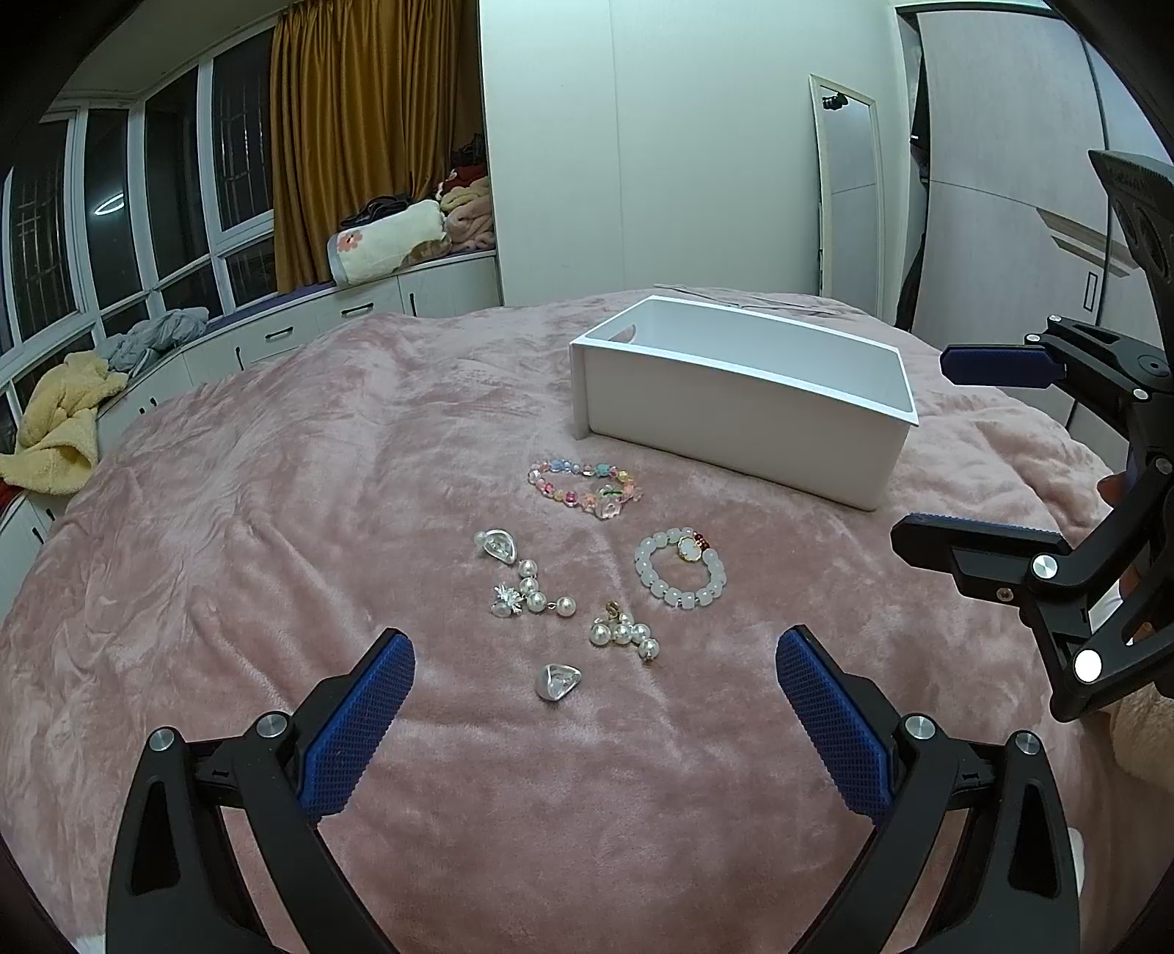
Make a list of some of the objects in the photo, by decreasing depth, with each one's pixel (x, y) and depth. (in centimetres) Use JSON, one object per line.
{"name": "white cabinet", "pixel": [458, 287], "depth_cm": 145.7}
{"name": "white cabinet", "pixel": [382, 296], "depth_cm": 141.2}
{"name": "white cabinet", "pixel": [271, 337], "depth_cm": 136.3}
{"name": "colorful bead bracelet", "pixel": [608, 502], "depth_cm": 34.3}
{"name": "white bead bracelet", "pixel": [691, 546], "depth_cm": 30.3}
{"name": "white plastic box", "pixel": [830, 414], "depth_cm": 29.3}
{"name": "pearl earring", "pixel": [510, 600], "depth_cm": 25.3}
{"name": "silver earring", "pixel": [553, 682], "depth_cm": 21.1}

